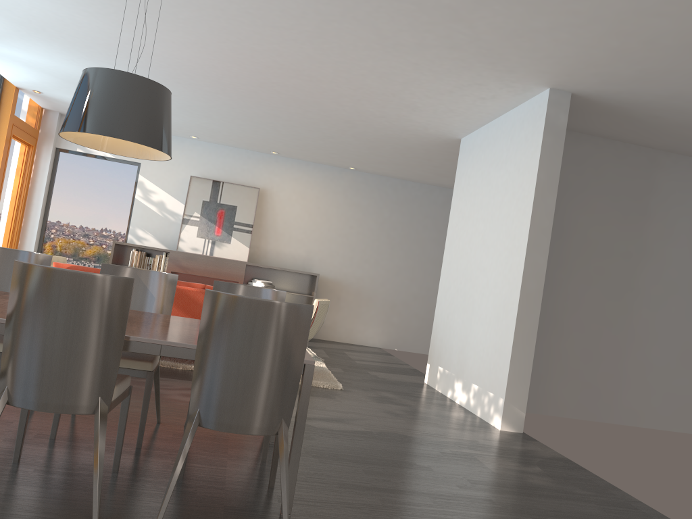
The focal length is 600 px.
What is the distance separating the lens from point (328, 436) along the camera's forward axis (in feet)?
13.9

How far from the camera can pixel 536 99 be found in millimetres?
5728

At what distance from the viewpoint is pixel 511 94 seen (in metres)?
5.84

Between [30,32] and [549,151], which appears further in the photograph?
[30,32]

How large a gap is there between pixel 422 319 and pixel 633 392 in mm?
4818

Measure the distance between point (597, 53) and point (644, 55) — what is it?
330mm

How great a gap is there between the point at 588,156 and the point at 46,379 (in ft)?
19.8

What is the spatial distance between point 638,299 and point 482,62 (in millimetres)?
3440

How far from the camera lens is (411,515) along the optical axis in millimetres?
2970

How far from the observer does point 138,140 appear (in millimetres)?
2962

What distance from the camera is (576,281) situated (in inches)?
262

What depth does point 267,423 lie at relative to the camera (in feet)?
8.42

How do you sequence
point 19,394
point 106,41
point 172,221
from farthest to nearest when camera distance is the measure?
point 172,221, point 106,41, point 19,394

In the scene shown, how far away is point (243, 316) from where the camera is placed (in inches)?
97.1

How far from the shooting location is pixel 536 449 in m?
4.85

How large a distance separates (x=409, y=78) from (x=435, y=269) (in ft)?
19.2

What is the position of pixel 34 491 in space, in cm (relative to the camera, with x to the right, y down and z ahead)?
(-133, 101, 255)

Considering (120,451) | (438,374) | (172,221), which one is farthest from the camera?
(172,221)

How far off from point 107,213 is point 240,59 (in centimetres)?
539

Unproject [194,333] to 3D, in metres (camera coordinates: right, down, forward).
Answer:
(-0.77, 0.40, 3.03)

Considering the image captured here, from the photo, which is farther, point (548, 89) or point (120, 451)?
point (548, 89)

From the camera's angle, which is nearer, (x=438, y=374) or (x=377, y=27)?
(x=377, y=27)

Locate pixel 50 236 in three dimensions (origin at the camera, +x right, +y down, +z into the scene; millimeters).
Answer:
(-5017, -295, 10170)
